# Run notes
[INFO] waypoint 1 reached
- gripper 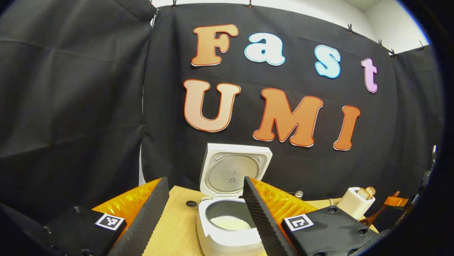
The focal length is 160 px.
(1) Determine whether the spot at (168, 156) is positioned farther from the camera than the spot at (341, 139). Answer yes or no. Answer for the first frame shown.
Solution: yes
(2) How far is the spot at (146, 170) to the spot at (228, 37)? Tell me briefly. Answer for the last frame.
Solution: That's roughly 112.7 centimetres.
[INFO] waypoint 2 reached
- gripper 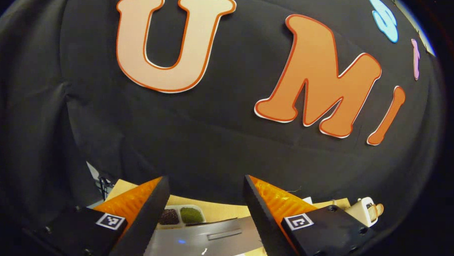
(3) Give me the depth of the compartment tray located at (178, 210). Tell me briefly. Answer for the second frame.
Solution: Around 43.8 centimetres.
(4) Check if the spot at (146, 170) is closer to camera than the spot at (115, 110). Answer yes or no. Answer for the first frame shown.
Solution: no
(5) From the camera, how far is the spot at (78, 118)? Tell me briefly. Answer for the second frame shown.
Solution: It's 44.6 centimetres away.
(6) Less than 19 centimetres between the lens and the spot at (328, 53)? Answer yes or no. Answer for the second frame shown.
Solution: no
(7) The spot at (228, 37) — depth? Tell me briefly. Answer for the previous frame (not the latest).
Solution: About 79.7 centimetres from the camera.
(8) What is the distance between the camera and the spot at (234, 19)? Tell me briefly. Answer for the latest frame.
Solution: About 25.7 centimetres.
